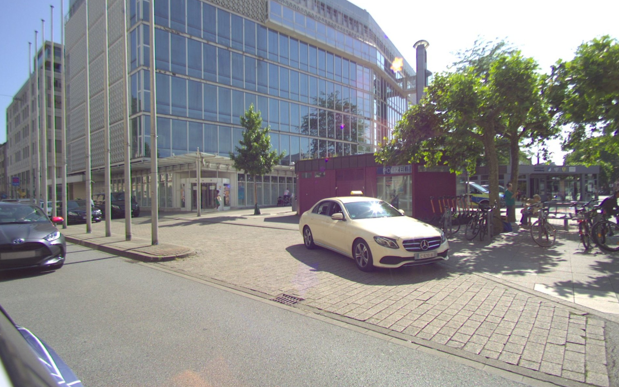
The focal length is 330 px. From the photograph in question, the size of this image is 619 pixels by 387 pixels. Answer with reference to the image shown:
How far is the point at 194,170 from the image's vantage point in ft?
85.7

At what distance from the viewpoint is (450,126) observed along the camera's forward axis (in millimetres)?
12349

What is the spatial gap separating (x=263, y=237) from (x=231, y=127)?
87.3ft

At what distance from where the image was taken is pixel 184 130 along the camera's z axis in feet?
108

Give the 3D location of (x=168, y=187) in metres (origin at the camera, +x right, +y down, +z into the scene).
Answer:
(-12.84, -0.49, 29.39)

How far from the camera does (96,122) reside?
38550 millimetres

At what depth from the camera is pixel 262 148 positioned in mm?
20721

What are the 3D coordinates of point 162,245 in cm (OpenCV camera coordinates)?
(-455, 155, 1005)

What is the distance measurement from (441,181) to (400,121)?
407 cm

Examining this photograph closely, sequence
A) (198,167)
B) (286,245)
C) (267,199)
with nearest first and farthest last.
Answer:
(286,245)
(198,167)
(267,199)

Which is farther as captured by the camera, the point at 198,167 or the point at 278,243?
the point at 198,167

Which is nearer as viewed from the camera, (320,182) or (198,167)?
(320,182)

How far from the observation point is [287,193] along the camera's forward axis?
114ft

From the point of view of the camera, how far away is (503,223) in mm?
9949

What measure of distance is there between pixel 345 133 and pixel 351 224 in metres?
43.7

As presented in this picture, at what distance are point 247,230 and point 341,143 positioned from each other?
3568 cm

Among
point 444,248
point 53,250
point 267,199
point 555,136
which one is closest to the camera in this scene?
point 444,248

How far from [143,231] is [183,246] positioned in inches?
232

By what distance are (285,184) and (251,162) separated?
15305mm

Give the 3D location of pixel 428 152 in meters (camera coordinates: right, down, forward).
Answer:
(5.55, -1.87, 15.18)

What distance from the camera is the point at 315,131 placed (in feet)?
147

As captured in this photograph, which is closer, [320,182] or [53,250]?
[53,250]

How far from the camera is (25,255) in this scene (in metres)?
6.77
